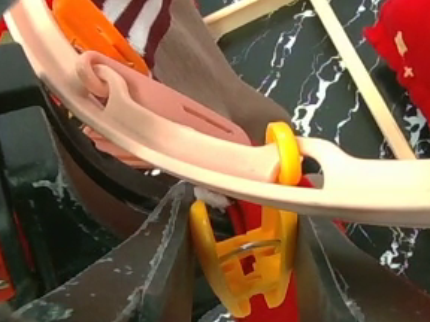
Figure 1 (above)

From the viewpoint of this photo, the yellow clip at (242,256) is 134 millimetres away.
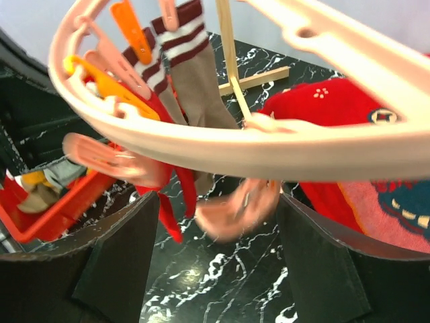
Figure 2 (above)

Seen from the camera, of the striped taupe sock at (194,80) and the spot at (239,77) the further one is the spot at (239,77).
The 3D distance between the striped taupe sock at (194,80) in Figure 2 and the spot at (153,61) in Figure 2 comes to 63 millimetres.
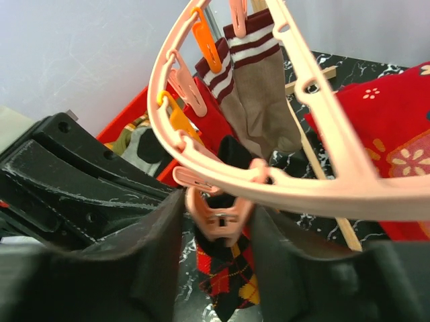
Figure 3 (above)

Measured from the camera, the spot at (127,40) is 707 millimetres away.
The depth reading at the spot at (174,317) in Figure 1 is 85 millimetres.
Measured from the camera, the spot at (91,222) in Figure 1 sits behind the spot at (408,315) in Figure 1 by 55 millimetres.
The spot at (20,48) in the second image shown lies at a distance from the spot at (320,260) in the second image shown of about 209 millimetres.
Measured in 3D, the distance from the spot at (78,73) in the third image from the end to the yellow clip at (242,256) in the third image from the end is 64 millimetres.
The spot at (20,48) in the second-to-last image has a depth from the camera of 168 millimetres.
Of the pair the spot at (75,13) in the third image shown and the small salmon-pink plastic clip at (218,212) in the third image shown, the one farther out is the spot at (75,13) in the third image shown.
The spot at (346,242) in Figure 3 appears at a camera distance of 429 millimetres.
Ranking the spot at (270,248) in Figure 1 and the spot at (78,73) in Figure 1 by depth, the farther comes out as the spot at (78,73) in Figure 1.
